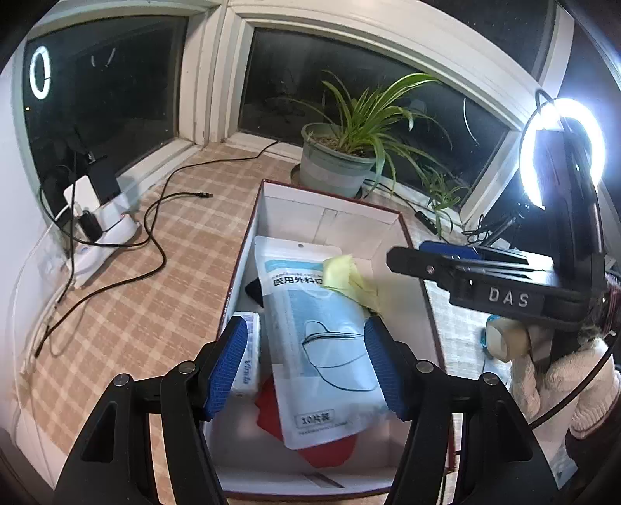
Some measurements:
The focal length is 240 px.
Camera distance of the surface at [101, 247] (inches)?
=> 9.0 inches
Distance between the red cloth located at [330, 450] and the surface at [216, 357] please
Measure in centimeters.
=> 15.7 centimeters
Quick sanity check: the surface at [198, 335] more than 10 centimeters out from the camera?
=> yes
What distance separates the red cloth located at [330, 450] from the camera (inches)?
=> 6.2 inches
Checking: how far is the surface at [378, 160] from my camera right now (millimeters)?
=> 294 millimeters
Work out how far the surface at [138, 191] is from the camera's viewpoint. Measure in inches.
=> 13.6 inches
